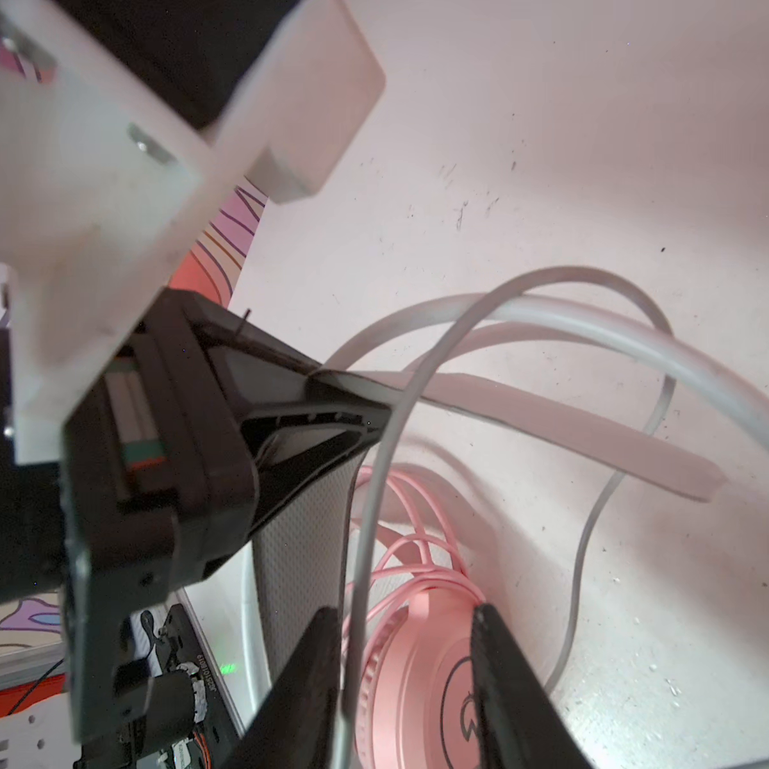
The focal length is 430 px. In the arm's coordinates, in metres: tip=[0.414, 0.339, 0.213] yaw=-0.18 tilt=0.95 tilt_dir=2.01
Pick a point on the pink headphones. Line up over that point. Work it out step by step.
Pink headphones: pixel (413, 705)
Spot straight below the gripper: (616, 550)
Offset right in the picture ≈ -0.079 m
Offset up in the picture ≈ -0.064 m
Picture right, in the arm's axes = (cos(yaw), sin(yaw)) = (cos(-0.18), sin(-0.18)) = (0.984, -0.179)
Picture up, in the arm's axes = (-sin(yaw), cos(yaw)) = (0.179, 0.984)
Move = offset right · picture right + offset up · picture up = -0.079 · (0.984, -0.179) + (-0.064) · (0.179, 0.984) = (-0.089, -0.049) m
New position = tip + move = (0.414, 0.339) + (-0.089, -0.049) = (0.325, 0.290) m
Length of the move = √((-0.089)² + (-0.049)²) = 0.102 m
Lined up to begin with (within 0.02 m)? 0.102 ≥ 0.02, so no
